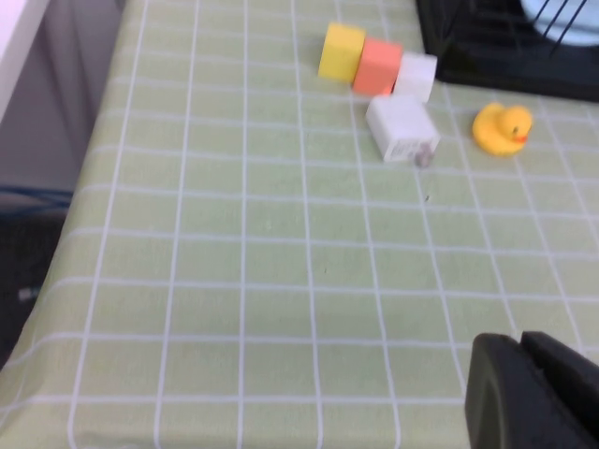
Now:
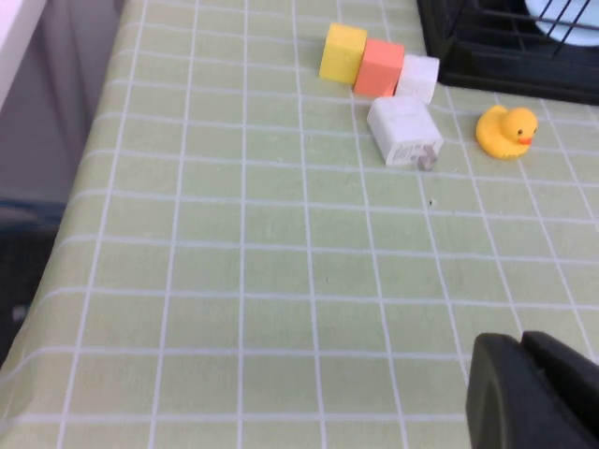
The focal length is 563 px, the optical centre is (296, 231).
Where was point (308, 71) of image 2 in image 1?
[307, 69]
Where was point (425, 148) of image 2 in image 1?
[422, 145]
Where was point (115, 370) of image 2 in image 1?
[121, 356]
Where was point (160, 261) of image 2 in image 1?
[164, 253]
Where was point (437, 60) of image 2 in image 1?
[435, 58]
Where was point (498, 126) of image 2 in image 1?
[494, 124]
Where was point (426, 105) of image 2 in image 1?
[423, 103]
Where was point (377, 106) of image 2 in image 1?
[375, 104]
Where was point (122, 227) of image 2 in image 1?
[128, 220]
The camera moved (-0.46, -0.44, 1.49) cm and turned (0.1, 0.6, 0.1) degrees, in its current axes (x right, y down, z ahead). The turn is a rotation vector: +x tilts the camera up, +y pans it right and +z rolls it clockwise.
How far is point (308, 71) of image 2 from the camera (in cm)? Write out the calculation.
Match in image 1: (307, 69)
Lens distortion: small
Corrected for the turn = (307, 69) rotated by (-0.1, -0.6, -0.1) degrees = (301, 70)
Parallax in x = 301 - 308 = -7 px, too small to triangulate
Depth ≈ 54.1 cm
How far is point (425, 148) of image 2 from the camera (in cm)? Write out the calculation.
Match in image 1: (422, 145)
Lens distortion: small
Corrected for the turn = (422, 145) rotated by (-0.1, -0.6, -0.1) degrees = (416, 146)
Parallax in x = 416 - 425 = -9 px, too small to triangulate
Depth ≈ 47.2 cm
